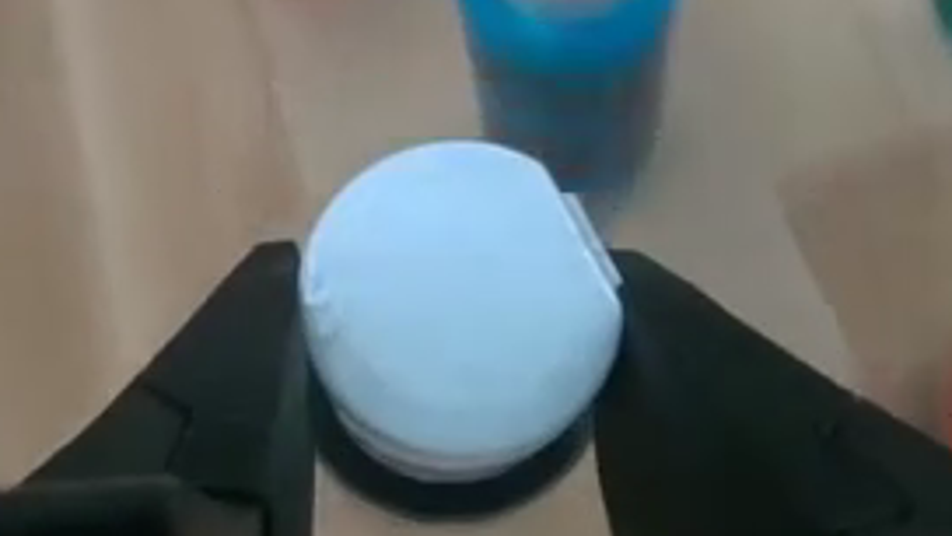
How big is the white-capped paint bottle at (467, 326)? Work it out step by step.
Actual size ≈ 2.7 cm
Edges: (371, 165), (540, 447)
Size in pixels = √((540 - 371)² + (447 - 165)²) = 329 px
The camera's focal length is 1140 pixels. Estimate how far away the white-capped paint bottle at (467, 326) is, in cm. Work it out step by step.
Distance from the camera = focal length × actual size / size in pixels = 1140 × 2.7 / 329 = 9.4 cm
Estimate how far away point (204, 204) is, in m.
0.236
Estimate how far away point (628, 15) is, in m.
0.158
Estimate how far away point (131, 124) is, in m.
0.247
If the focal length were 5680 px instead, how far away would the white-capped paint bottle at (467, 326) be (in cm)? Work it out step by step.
Distance from the camera = focal length × actual size / size in pixels = 5680 × 2.7 / 329 = 46.6 cm
